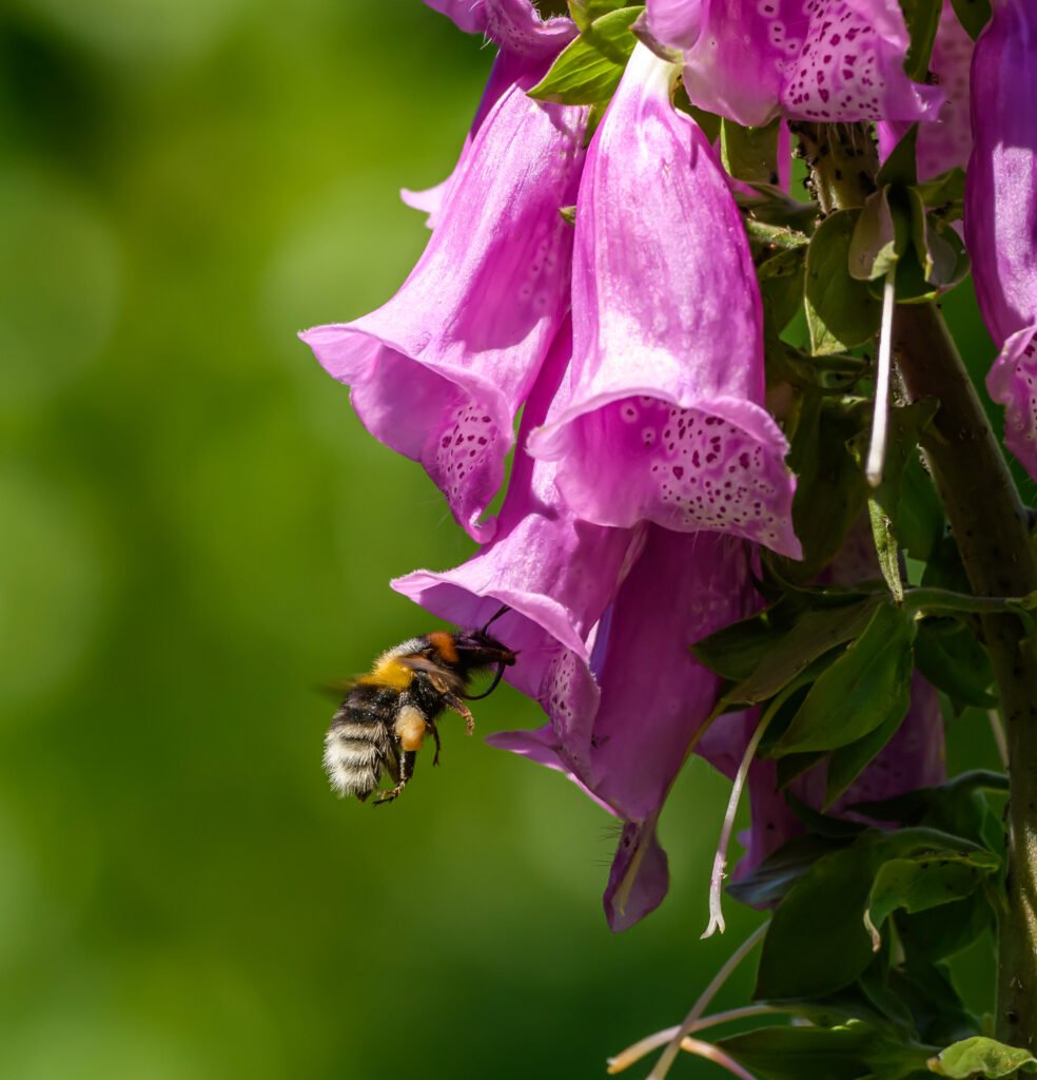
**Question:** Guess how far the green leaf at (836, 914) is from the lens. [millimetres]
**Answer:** The green leaf at (836, 914) sits about 231 millimetres away.

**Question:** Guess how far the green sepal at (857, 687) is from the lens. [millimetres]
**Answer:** The green sepal at (857, 687) sits about 219 millimetres away.

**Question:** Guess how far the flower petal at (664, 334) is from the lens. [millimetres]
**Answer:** The flower petal at (664, 334) sits about 206 millimetres away.

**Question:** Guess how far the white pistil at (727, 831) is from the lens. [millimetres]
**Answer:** The white pistil at (727, 831) sits about 214 millimetres away.

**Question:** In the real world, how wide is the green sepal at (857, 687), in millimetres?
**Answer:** About 8 millimetres.

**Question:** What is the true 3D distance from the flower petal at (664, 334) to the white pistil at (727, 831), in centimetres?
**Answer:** My estimate is 4.3 centimetres.

